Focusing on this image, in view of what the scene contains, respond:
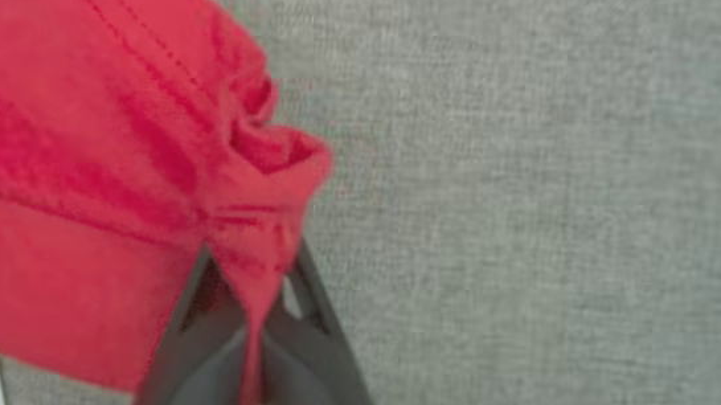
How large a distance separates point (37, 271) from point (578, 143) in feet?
0.383

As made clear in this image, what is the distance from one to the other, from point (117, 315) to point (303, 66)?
0.065 metres

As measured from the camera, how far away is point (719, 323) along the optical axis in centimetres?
15.4

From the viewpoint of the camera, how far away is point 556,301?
149 millimetres

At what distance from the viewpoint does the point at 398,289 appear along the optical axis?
14.4cm

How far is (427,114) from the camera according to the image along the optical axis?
14.1 cm

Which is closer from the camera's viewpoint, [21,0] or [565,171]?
[21,0]

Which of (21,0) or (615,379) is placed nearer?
(21,0)

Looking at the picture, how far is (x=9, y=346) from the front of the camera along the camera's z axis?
0.431 feet

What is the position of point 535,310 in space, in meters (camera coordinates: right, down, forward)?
(0.036, 0.023, 0.149)

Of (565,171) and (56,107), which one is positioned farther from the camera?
(565,171)

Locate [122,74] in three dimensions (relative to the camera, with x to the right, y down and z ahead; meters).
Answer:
(-0.048, -0.026, 0.124)

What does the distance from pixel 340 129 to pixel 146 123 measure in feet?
0.133

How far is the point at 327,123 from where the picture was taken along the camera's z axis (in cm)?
13.8

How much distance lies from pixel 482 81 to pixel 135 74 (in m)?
0.072

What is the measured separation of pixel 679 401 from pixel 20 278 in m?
0.143

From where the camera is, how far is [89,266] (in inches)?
5.11

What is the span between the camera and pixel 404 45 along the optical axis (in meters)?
0.139

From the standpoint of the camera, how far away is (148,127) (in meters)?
0.125

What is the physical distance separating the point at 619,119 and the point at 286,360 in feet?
0.329

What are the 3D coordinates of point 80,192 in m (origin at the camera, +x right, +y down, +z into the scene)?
(-0.057, -0.002, 0.127)
